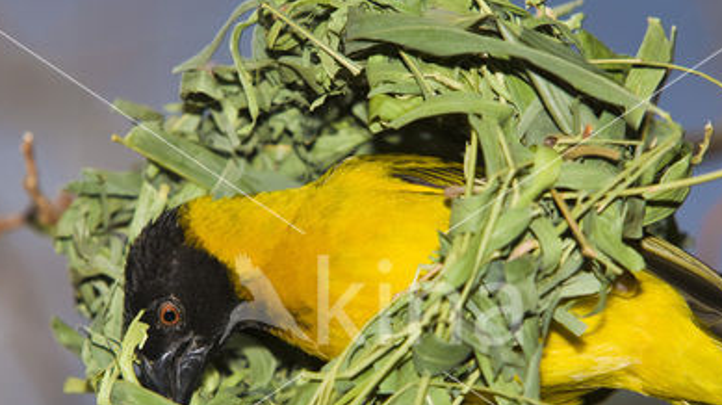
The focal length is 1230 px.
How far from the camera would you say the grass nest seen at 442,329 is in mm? About 211 millimetres from the camera.
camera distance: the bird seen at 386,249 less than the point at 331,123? yes
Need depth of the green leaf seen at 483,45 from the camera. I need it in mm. 215 millimetres, roughly.
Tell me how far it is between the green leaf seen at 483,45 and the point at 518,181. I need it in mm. My estimate is 25 millimetres.
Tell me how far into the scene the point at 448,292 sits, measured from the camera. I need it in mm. The camera is 207 millimetres from the point at 448,292.
